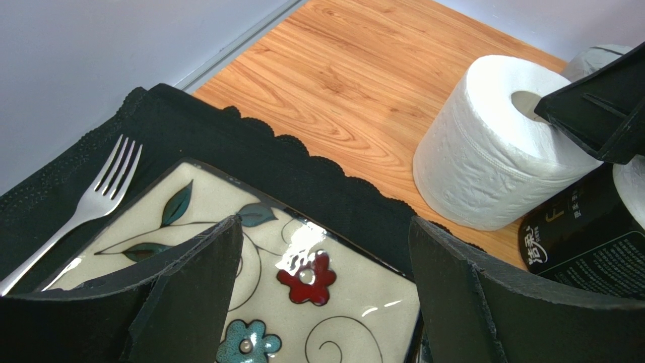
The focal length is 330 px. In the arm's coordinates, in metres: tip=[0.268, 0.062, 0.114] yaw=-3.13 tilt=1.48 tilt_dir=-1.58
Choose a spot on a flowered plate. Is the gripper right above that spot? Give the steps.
Flowered plate: pixel (282, 315)
Going straight down, the gripper lands at: (302, 285)
Gap right in the image ~ -0.011 m
Gap up in the image ~ -0.020 m
Image right, in the arm's axes = (cos(yaw), sin(yaw)) = (cos(-3.13), sin(-3.13)) = (-1.000, -0.012)
Image up, in the arm's axes = (-sin(yaw), cos(yaw)) = (0.012, -1.000)
Move = gap right * image right + gap up * image up = -0.011 * (-1.000, -0.012) + (-0.020) * (0.012, -1.000) = (0.011, 0.020) m
Goal = tip + move = (0.268, 0.062) + (0.011, 0.020) = (0.279, 0.082) m
Distance to move = sqrt(0.011**2 + 0.020**2) = 0.023 m
Lined up (within 0.02 m)? 0.023 >= 0.02, so no
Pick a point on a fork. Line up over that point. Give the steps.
Fork: pixel (83, 212)
Going straight down, the gripper lands at: (302, 285)
Gap right in the image ~ -0.158 m
Gap up in the image ~ 0.045 m
Image right, in the arm's axes = (cos(yaw), sin(yaw)) = (cos(-3.13), sin(-3.13)) = (-1.000, -0.012)
Image up, in the arm's axes = (-sin(yaw), cos(yaw)) = (0.012, -1.000)
Move = gap right * image right + gap up * image up = -0.158 * (-1.000, -0.012) + 0.045 * (0.012, -1.000) = (0.159, -0.043) m
Goal = tip + move = (0.268, 0.062) + (0.159, -0.043) = (0.427, 0.019) m
Distance to move = sqrt(0.159**2 + (-0.043)**2) = 0.165 m
Lined up to begin with (within 0.02 m)? 0.165 >= 0.02, so no
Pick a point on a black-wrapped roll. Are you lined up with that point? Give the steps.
Black-wrapped roll: pixel (583, 242)
Going straight down, the gripper lands at: (302, 285)
Gap right in the image ~ 0.192 m
Gap up in the image ~ 0.028 m
Image right, in the arm's axes = (cos(yaw), sin(yaw)) = (cos(-3.13), sin(-3.13)) = (-1.000, -0.012)
Image up, in the arm's axes = (-sin(yaw), cos(yaw)) = (0.012, -1.000)
Move = gap right * image right + gap up * image up = 0.192 * (-1.000, -0.012) + 0.028 * (0.012, -1.000) = (-0.192, -0.030) m
Goal = tip + move = (0.268, 0.062) + (-0.192, -0.030) = (0.076, 0.032) m
Distance to move = sqrt((-0.192)**2 + (-0.030)**2) = 0.194 m
Lined up (within 0.02 m)? 0.194 >= 0.02, so no
